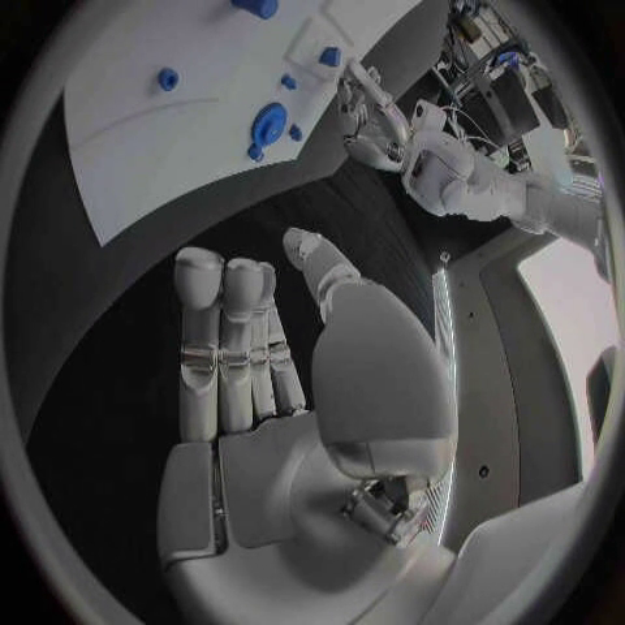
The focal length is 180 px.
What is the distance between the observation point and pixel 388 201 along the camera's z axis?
1.963 meters

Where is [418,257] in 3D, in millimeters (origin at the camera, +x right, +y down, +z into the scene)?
(1532, -595, 2083)

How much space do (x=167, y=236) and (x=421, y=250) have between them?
292.7 centimetres

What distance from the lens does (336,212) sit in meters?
1.151

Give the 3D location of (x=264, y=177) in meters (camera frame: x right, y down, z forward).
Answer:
(-0.091, -0.231, 0.331)

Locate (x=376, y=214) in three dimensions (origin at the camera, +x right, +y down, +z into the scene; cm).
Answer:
(70.3, -78.2, 158.3)

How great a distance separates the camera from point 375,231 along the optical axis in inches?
56.99

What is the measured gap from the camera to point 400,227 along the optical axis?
193.7 centimetres

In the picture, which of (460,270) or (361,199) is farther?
(460,270)

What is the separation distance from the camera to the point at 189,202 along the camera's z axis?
20.8 centimetres

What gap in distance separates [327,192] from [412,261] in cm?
133.0

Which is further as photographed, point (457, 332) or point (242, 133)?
point (457, 332)

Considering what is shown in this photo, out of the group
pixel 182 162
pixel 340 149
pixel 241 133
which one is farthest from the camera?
pixel 340 149

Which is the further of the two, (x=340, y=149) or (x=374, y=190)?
(x=374, y=190)

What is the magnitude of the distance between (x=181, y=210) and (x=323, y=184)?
3.857 ft

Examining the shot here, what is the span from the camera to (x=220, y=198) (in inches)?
10.50

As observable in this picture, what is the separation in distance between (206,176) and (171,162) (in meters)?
0.066

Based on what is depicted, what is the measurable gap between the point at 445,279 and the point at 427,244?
51.5 centimetres

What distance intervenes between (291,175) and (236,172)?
0.221 m

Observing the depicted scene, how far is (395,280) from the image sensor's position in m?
1.423

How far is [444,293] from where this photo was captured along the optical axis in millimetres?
1882

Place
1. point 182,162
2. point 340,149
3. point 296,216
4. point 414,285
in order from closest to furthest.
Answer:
point 182,162
point 340,149
point 296,216
point 414,285

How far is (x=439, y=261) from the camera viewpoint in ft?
7.148
